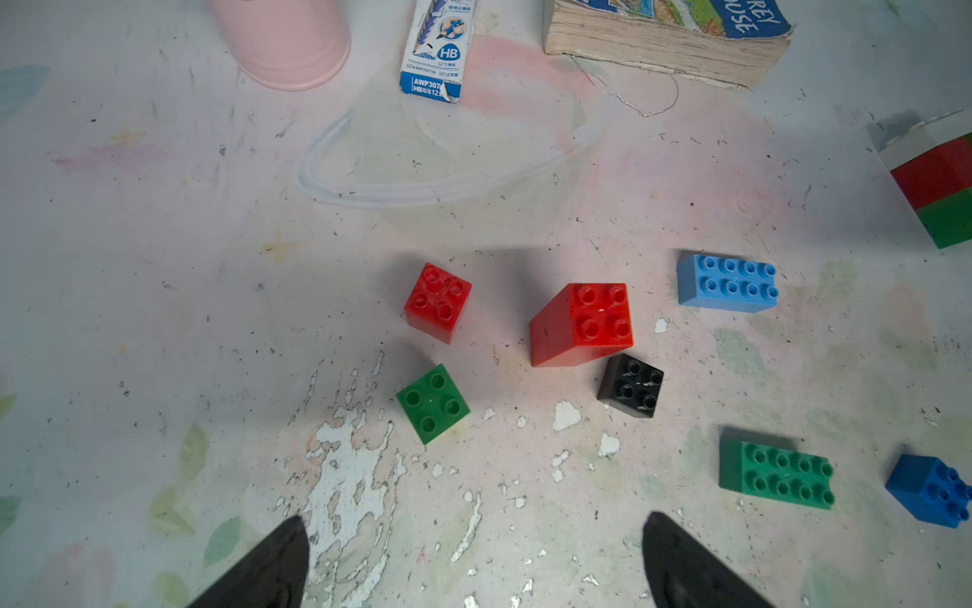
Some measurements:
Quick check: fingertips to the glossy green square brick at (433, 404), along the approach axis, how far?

About 9 cm

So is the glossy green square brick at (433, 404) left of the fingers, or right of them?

Left

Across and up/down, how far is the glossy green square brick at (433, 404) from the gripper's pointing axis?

2 cm left, then 4 cm down

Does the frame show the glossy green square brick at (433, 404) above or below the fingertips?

Above

